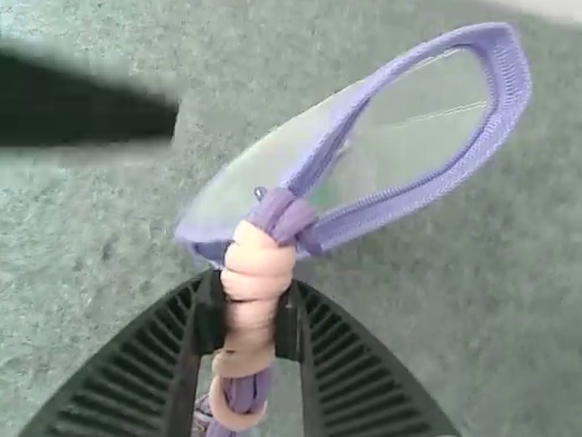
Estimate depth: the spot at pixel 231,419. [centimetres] That's 13.4 cm.
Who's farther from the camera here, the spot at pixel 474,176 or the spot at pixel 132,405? The spot at pixel 474,176, I'd say.
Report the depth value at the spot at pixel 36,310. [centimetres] The spot at pixel 36,310 sits about 34.6 cm away.
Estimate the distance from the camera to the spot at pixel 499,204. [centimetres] That's 35.5 cm.
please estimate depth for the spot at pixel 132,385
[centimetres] About 9.3 cm.
